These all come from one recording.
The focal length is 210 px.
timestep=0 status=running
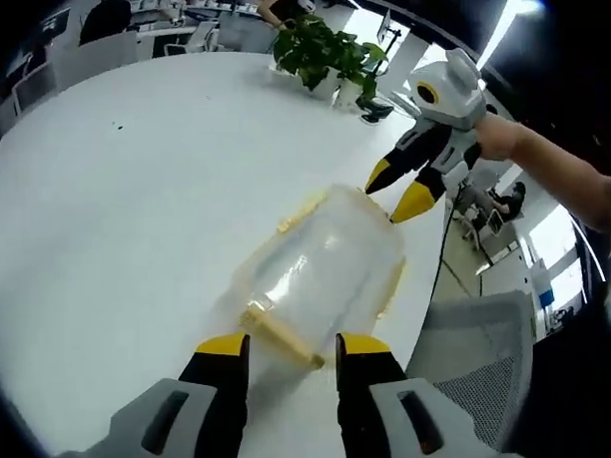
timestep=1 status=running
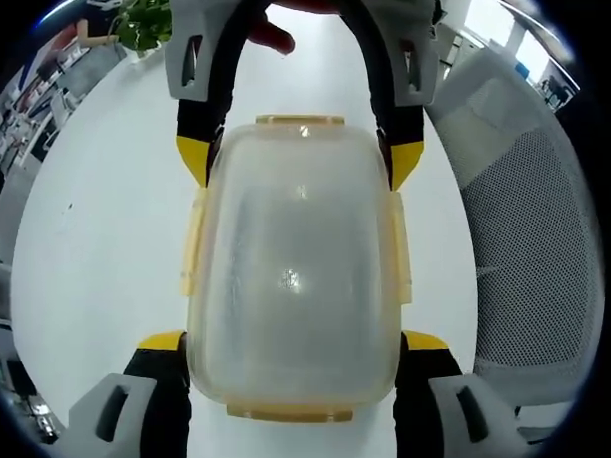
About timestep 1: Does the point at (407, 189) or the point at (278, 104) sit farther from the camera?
point at (278, 104)
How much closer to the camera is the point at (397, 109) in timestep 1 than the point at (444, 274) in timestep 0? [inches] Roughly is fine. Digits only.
65
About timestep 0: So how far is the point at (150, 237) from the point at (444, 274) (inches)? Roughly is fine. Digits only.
88
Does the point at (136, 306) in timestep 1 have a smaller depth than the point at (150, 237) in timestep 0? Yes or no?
yes
